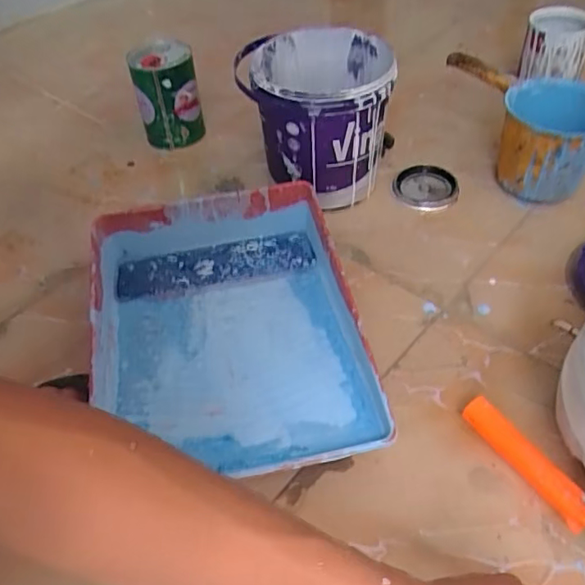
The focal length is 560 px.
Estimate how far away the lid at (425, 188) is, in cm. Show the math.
Edge pixels: (392, 188), (459, 188)
True size ≈ 10.2 cm
Size in the image = 459 - 392 = 67 px
Distance = focal length * true size / size in the image = 560 * 10.2 / 67 = 85.3 cm
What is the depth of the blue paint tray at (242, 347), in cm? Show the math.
Edge pixels: (90, 401), (388, 401)
True size ≈ 33.5 cm
Size in the image = 388 - 90 = 298 px
Distance = focal length * true size / size in the image = 560 * 33.5 / 298 = 63.0 cm
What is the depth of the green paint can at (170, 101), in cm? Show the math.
Edge pixels: (155, 40), (180, 148)
True size ≈ 18.4 cm
Size in the image = sqrt((180 - 155)^2 + (148 - 40)^2) = 111 px
Distance = focal length * true size / size in the image = 560 * 18.4 / 111 = 92.8 cm
